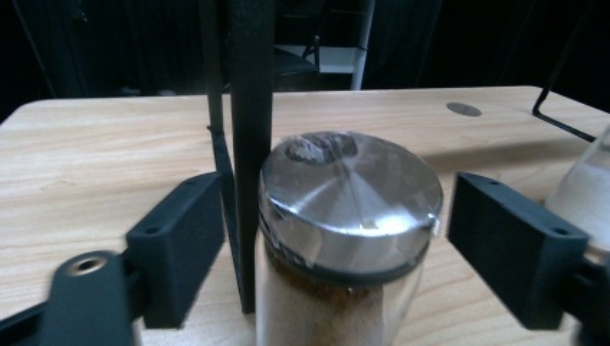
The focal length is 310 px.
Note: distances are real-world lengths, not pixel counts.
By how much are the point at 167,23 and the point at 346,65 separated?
3.549 feet

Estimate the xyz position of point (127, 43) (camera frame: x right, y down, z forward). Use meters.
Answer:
(-1.025, -0.747, 1.790)

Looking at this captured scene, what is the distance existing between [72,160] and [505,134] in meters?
0.555

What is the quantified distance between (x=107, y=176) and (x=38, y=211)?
0.061 m

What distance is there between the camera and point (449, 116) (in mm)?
504

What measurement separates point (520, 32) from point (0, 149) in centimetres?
144.3

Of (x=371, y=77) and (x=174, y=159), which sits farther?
(x=371, y=77)

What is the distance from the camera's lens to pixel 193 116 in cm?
43.3

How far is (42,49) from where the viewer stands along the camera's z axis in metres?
1.110

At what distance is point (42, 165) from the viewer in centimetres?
30.7

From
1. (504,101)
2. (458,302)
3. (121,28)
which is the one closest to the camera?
(458,302)

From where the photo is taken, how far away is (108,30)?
172.2cm

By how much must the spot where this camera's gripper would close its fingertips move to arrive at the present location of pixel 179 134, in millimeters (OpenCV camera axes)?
(-164, -55, 270)

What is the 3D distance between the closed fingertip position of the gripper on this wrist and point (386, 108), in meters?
0.433

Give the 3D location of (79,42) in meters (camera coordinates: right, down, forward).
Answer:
(-0.894, -0.520, 1.230)

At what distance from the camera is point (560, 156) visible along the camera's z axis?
411 mm

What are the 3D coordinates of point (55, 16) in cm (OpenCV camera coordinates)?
(-88.9, -55.9, 110.5)

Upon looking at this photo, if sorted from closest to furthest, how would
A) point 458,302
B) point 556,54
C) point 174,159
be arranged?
point 458,302 → point 174,159 → point 556,54

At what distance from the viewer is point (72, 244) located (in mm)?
228

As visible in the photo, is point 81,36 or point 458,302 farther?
point 81,36

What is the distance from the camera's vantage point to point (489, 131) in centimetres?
46.4

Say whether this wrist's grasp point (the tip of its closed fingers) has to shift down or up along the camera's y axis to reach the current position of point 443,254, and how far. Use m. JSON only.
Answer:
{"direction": "down", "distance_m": 0.058}

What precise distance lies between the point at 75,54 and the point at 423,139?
4.431ft

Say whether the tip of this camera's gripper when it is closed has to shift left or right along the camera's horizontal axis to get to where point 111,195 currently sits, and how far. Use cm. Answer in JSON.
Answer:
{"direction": "left", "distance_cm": 18.3}

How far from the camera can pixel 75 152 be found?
0.331m

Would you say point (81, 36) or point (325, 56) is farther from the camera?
point (325, 56)

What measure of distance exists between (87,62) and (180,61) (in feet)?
2.248
